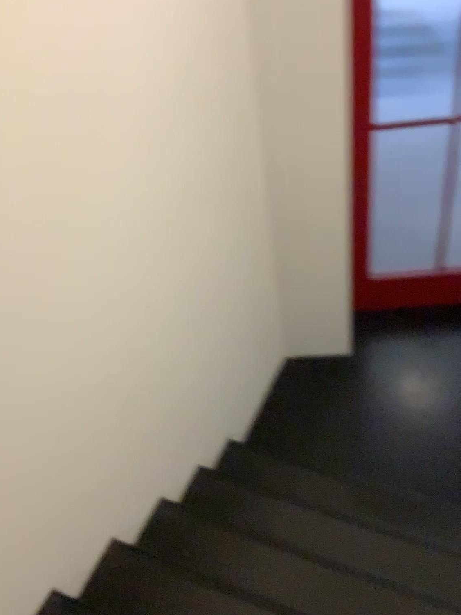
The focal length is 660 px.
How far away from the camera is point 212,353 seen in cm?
275

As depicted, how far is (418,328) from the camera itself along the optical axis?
12.1ft

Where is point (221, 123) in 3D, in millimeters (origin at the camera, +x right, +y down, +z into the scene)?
(-31, -671, 2442)

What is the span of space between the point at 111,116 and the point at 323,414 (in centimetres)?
200

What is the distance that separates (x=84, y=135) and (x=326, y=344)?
6.94ft

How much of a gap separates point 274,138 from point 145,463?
4.61 feet

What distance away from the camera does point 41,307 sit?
5.46ft

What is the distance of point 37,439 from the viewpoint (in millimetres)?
1752

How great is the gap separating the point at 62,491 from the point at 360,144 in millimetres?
2168

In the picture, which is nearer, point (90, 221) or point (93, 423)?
point (90, 221)

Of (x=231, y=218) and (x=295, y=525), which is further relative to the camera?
(x=231, y=218)

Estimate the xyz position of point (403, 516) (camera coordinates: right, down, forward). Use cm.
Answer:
(68, 83, 261)

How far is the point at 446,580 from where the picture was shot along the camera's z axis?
2.27 m

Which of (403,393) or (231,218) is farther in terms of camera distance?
(403,393)

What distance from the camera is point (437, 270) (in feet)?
13.1

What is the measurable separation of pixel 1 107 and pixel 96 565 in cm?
145

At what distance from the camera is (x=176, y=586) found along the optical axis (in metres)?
2.04

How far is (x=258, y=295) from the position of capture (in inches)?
123

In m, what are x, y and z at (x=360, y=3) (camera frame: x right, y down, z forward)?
(0.52, -1.21, 2.68)

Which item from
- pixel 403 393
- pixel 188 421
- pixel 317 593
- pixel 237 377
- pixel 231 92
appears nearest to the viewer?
pixel 317 593

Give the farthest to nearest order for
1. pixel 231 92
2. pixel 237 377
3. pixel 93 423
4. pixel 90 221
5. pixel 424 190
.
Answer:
pixel 424 190 → pixel 237 377 → pixel 231 92 → pixel 93 423 → pixel 90 221

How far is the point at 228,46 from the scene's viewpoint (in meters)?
2.36

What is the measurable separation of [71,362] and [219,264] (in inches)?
37.9
